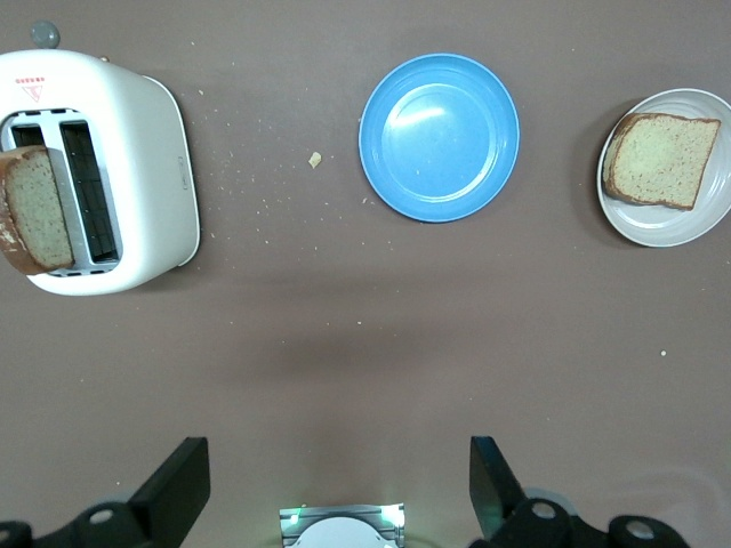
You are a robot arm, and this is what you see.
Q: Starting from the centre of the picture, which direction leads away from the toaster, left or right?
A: right
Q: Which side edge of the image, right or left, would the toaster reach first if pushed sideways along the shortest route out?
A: left
